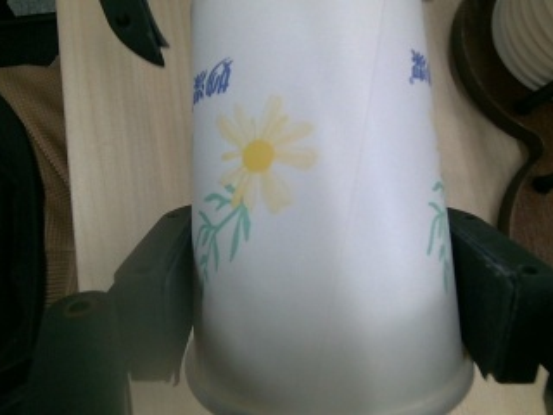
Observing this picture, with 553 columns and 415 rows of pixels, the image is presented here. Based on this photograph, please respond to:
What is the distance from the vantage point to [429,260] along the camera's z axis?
0.061 metres

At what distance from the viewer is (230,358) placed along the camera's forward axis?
62 millimetres

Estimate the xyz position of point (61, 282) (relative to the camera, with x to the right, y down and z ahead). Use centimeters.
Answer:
(-13.6, 4.8, 23.9)

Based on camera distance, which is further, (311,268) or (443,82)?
(443,82)

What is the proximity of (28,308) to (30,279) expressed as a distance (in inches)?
0.68

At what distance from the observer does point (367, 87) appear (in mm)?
56

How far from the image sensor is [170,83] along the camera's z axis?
0.185 metres

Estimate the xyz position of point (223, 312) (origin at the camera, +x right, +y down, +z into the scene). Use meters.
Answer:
(-0.009, 0.017, 0.061)

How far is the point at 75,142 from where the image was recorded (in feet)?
0.587

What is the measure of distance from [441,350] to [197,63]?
0.065 metres

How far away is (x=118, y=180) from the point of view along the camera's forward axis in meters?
0.177

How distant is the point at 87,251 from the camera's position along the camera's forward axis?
0.172 m

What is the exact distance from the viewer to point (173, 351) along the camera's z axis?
68 mm

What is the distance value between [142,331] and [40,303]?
209mm

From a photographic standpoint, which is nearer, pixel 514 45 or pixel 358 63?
pixel 358 63

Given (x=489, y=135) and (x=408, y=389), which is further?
(x=489, y=135)

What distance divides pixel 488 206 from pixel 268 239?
0.158 m
